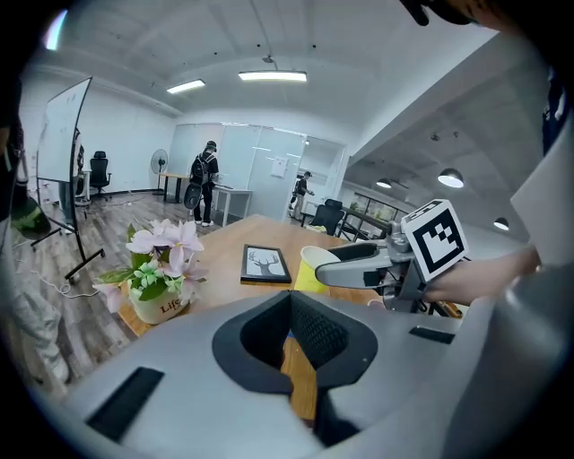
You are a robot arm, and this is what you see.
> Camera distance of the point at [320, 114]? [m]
I'd say 2.681 meters.
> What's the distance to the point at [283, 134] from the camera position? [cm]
The camera is 300.7 centimeters from the point at [283, 134].
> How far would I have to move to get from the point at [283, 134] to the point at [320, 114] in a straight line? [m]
approx 1.035 meters
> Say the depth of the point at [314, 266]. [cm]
It's roughly 18.8 centimeters from the lens.
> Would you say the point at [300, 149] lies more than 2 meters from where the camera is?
Yep.
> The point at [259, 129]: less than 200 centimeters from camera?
Nope.
